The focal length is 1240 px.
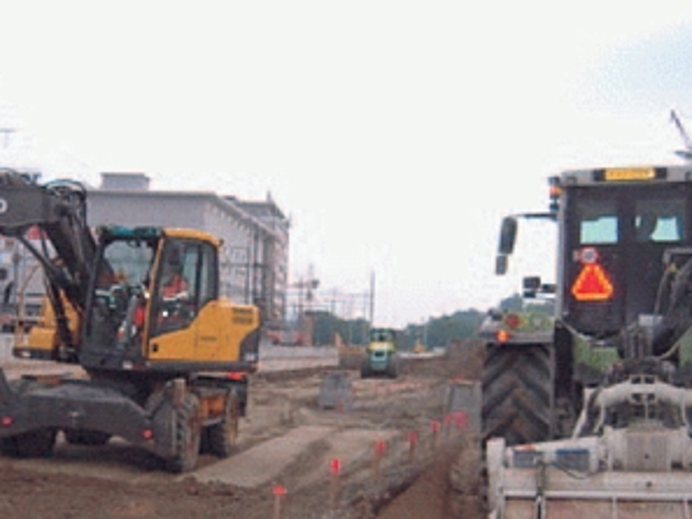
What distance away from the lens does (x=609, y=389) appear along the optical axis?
9.71m

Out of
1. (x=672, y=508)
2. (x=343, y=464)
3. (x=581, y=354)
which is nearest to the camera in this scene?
(x=672, y=508)

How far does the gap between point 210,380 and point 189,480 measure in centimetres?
215

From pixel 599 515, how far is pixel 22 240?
7.83 meters

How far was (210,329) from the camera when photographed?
1504 centimetres

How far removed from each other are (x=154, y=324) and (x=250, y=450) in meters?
4.46

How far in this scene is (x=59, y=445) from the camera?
56.0 ft

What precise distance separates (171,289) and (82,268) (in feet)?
3.82

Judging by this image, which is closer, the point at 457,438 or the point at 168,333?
the point at 168,333

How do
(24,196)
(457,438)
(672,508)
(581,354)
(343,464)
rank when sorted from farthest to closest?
1. (457,438)
2. (343,464)
3. (24,196)
4. (581,354)
5. (672,508)

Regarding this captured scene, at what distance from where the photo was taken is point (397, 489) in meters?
14.1

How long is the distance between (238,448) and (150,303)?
4.64m

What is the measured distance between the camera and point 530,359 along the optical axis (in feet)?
37.2

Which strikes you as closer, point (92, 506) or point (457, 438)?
point (92, 506)

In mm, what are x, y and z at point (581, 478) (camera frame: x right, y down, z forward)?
(1692, 1579, 9006)

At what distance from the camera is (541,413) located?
11177mm

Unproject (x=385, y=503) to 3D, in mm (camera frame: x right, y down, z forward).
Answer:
(411, 2559, 12970)

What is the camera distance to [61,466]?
14610 mm

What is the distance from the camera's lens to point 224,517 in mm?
11808

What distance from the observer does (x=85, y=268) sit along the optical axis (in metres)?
14.9

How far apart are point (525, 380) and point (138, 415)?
4866 mm

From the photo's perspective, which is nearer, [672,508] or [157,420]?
[672,508]

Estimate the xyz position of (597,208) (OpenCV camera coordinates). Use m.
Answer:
(2.44, -0.50, 12.17)
